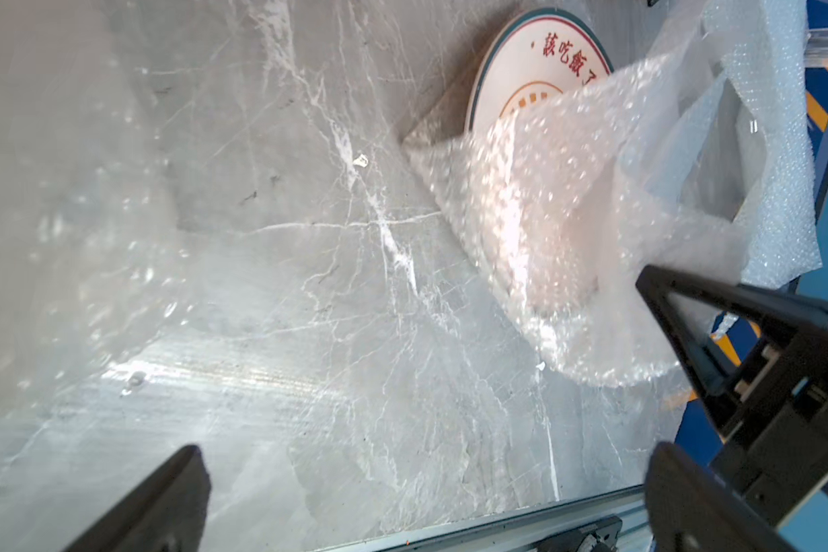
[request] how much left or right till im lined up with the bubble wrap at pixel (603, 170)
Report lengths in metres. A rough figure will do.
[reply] 0.09 right
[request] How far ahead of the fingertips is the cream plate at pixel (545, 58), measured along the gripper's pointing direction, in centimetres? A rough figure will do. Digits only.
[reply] 22
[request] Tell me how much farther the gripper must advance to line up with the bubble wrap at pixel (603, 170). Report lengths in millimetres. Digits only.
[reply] 148
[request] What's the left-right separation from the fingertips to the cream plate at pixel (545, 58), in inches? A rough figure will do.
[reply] 3 right
